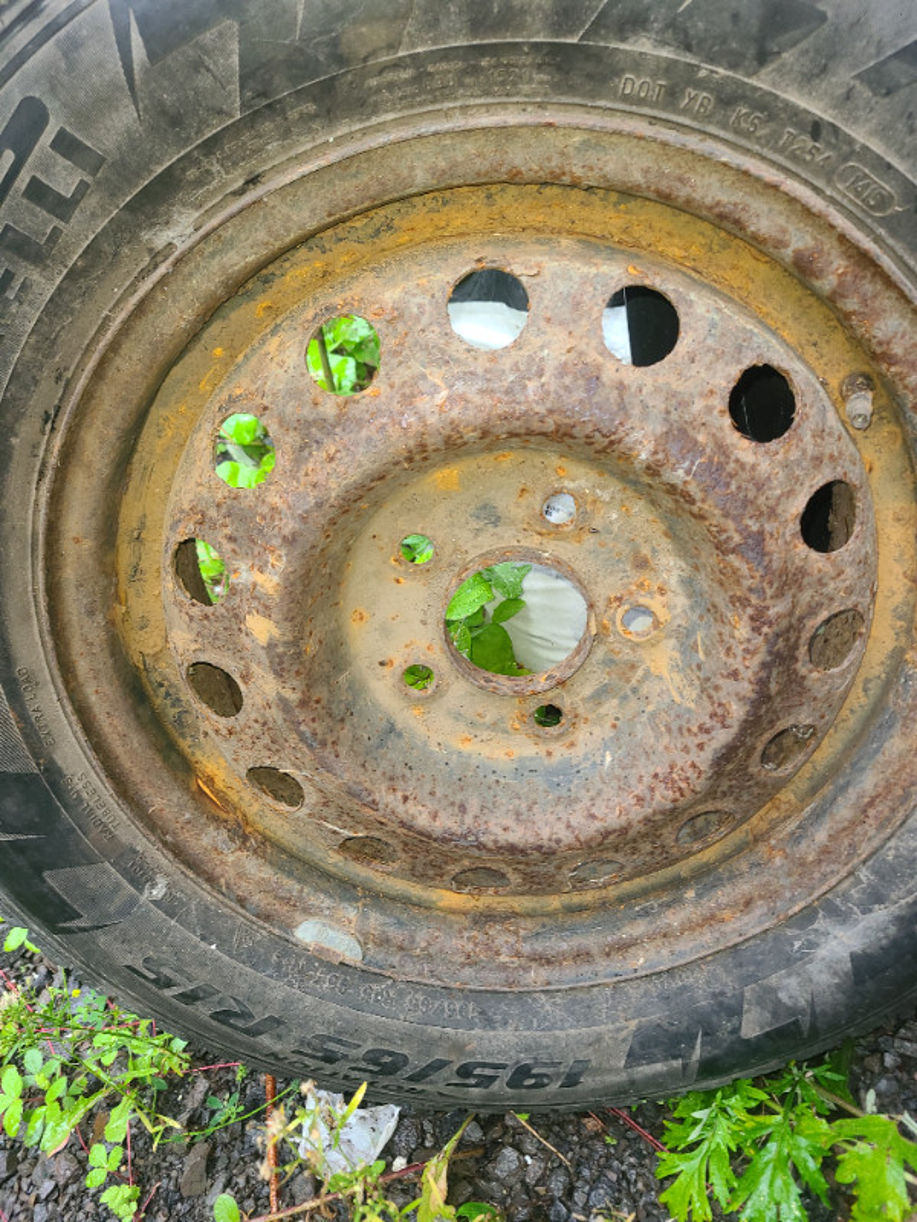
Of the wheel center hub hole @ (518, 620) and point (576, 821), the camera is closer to point (576, 821).
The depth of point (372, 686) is 0.519 meters.
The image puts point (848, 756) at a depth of 0.512 meters.
